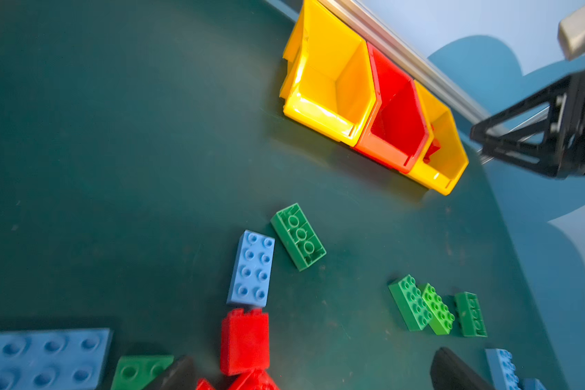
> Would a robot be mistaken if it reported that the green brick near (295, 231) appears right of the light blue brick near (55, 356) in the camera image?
no
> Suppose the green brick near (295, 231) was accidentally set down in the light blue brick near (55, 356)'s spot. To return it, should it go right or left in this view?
right
